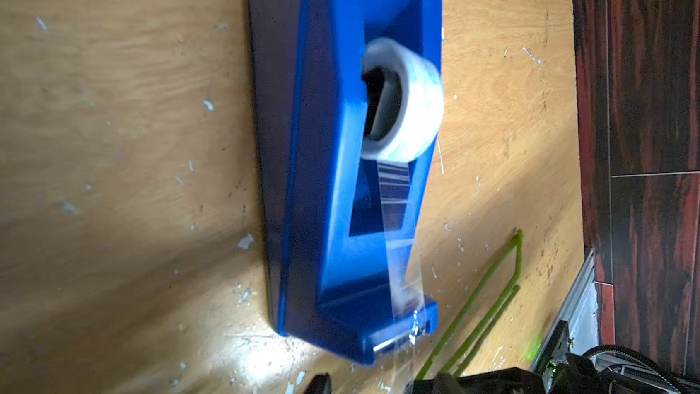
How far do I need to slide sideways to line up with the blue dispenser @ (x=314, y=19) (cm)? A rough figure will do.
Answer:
2cm left
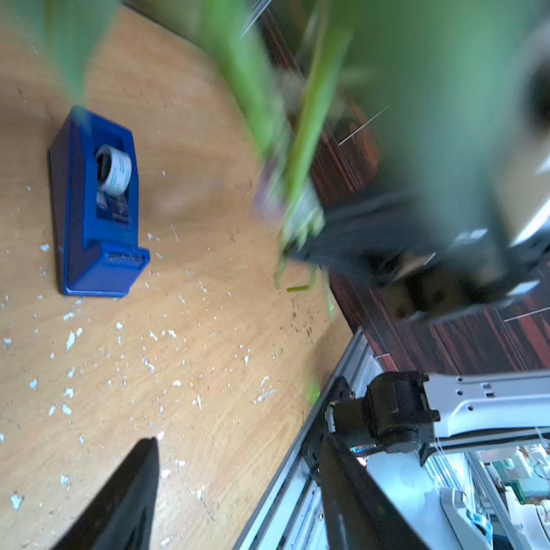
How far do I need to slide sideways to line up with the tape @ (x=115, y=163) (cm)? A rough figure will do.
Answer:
10cm left
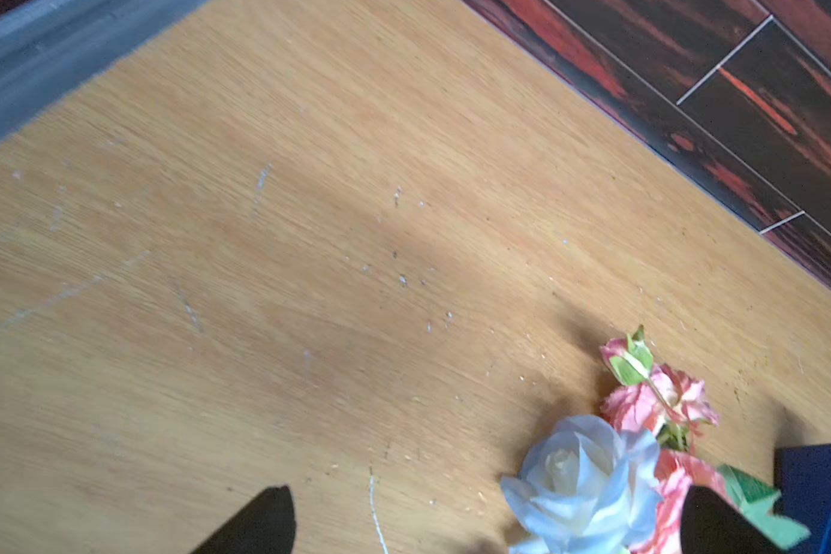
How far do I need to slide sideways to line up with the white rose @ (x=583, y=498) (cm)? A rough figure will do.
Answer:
5cm right
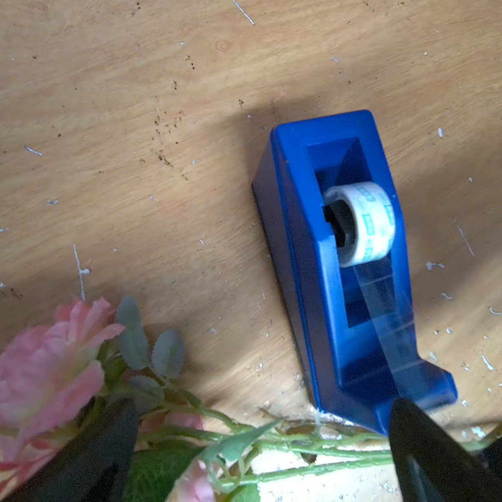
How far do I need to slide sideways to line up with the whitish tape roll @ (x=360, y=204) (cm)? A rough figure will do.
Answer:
5cm right
